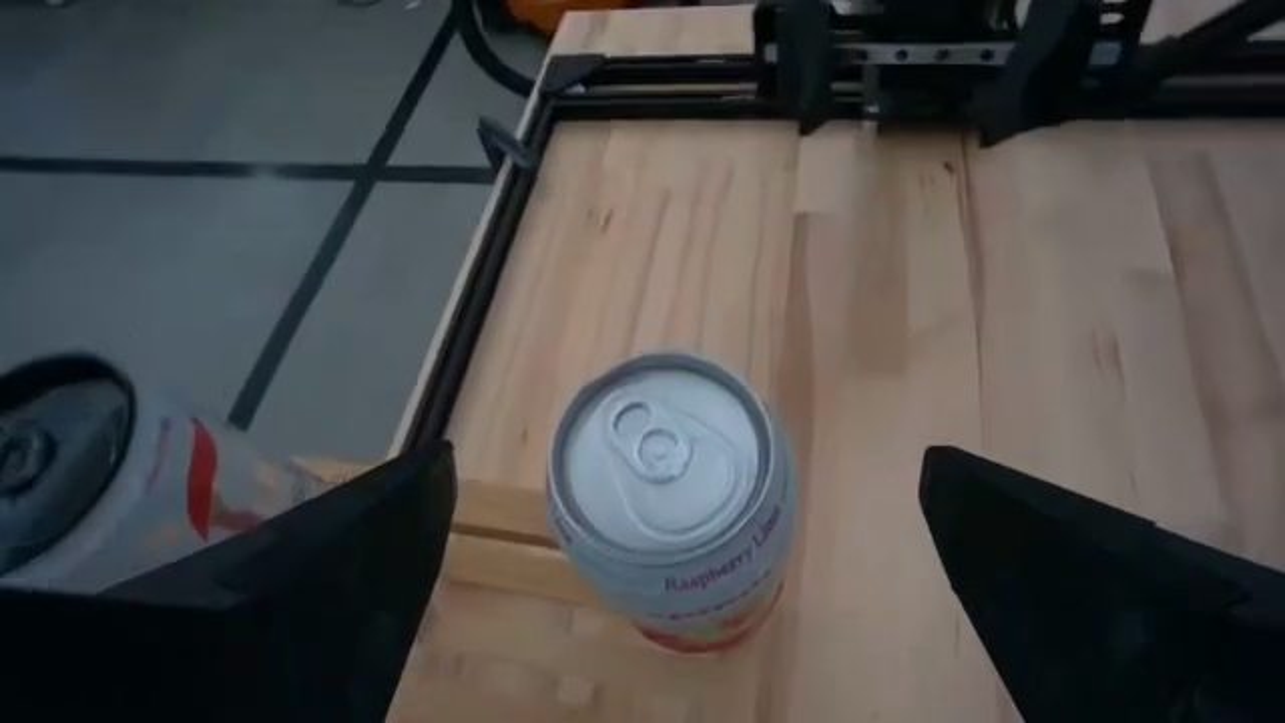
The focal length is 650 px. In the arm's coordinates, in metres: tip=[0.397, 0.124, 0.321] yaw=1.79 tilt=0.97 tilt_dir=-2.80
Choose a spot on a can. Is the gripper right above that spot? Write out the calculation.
Can: pixel (671, 460)
Going straight down, the gripper lands at: (727, 566)
Gap right in the picture ≈ -0.011 m
Gap up in the picture ≈ 0.022 m
Picture right, in the arm's axes = (cos(yaw), sin(yaw)) = (cos(1.79), sin(1.79)) = (-0.217, 0.976)
Picture up, in the arm's axes = (-sin(yaw), cos(yaw)) = (-0.976, -0.217)
Move = gap right * picture right + gap up * picture up = -0.011 * (-0.217, 0.976) + 0.022 * (-0.976, -0.217) = (-0.019, -0.016) m
Target = tip + move = (0.397, 0.124) + (-0.019, -0.016) = (0.378, 0.108) m
Distance to move = sqrt((-0.019)^2 + (-0.016)^2) = 0.025 m
Lined up (within 0.02 m)? 0.025 >= 0.02, so no
